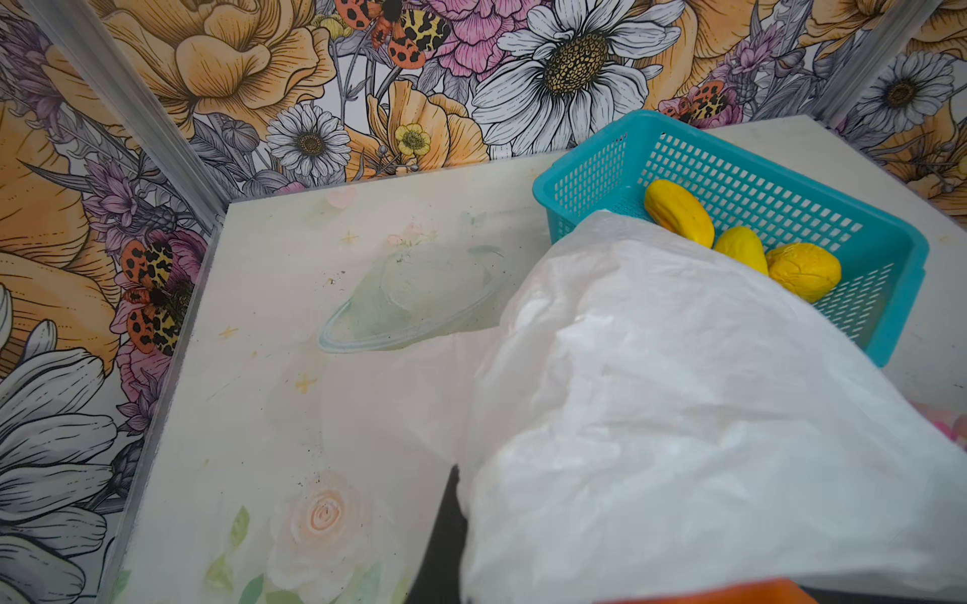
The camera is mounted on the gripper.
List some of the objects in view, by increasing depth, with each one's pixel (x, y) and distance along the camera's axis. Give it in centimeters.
- yellow fruit: [809, 271]; 39.2 cm
- yellow fruit: [741, 244]; 42.8 cm
- clear plastic lid: [422, 290]; 47.0 cm
- yellow fruit: [672, 206]; 47.7 cm
- teal plastic basket: [703, 159]; 47.7 cm

